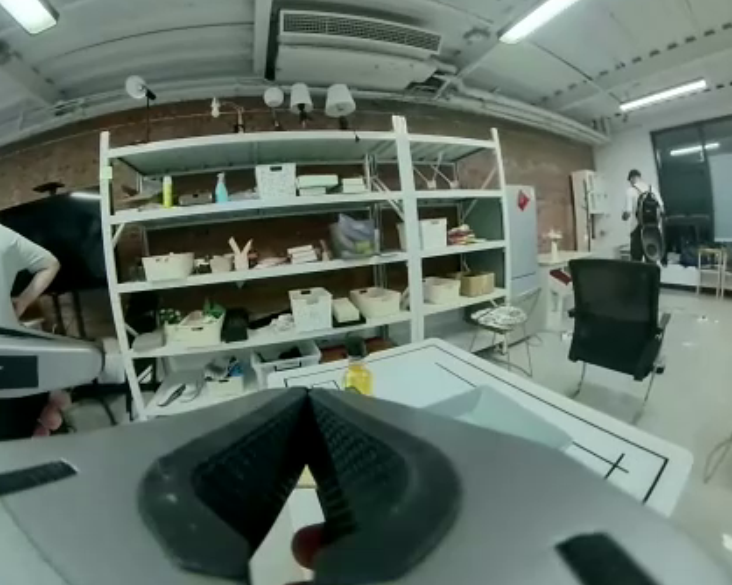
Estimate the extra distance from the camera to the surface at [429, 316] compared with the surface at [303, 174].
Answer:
approx. 2.2 ft
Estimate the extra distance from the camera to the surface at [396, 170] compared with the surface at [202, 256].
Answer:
approx. 1.8 ft
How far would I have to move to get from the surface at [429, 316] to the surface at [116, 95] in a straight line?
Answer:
approx. 12.2 ft
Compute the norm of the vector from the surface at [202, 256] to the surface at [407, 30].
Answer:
approx. 8.2 ft
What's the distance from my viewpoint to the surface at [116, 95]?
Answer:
approx. 4.1 ft
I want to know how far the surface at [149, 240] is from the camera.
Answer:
approx. 5.6 ft
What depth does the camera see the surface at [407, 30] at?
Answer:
approx. 4.9 ft
